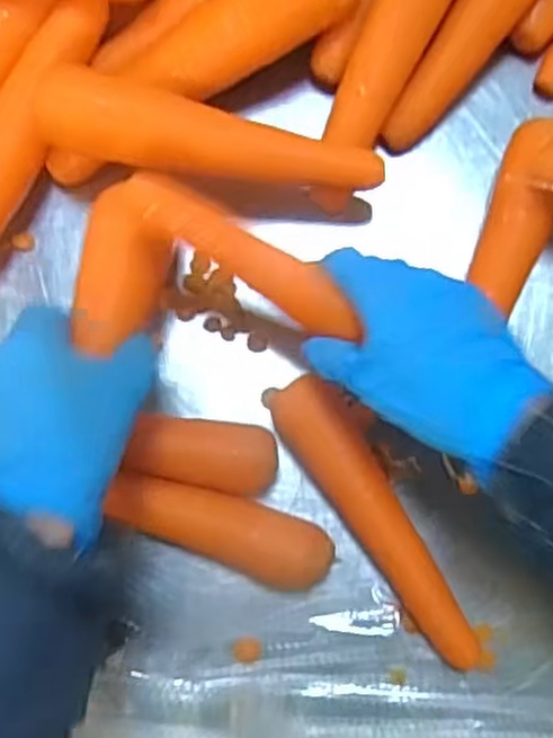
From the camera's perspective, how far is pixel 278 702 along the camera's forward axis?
454mm

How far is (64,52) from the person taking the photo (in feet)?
1.583

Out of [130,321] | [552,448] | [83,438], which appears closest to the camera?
[552,448]

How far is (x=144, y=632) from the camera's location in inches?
18.63

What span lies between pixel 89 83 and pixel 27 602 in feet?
0.908

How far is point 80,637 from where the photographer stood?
331 millimetres

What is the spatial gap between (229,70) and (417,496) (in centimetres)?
26.3

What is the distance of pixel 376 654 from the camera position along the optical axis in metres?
0.466

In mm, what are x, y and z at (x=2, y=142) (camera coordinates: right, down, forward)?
(-147, -122, 475)

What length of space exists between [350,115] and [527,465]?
9.84 inches

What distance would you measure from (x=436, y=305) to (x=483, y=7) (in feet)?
0.663

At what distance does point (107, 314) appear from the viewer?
0.428 meters

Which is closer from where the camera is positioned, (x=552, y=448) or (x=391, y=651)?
(x=552, y=448)

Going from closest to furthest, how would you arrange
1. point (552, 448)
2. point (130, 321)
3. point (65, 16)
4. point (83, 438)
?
point (552, 448) → point (83, 438) → point (130, 321) → point (65, 16)

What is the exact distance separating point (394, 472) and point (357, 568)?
0.060 meters

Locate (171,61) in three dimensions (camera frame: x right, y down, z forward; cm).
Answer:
(-5.6, -16.7, 47.1)

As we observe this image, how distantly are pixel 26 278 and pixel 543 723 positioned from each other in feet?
1.303

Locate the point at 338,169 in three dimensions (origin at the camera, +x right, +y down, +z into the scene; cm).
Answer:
(3.5, -10.8, 45.9)

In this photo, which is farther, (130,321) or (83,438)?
(130,321)

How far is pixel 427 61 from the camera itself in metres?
0.482

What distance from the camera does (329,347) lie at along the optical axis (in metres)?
0.404

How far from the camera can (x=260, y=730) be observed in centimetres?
44.5

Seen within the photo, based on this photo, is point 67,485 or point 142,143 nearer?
point 67,485
